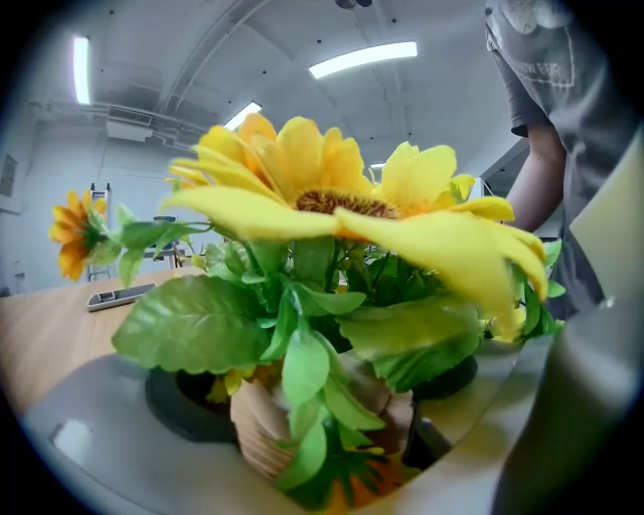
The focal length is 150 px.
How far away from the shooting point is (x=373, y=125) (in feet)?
10.337
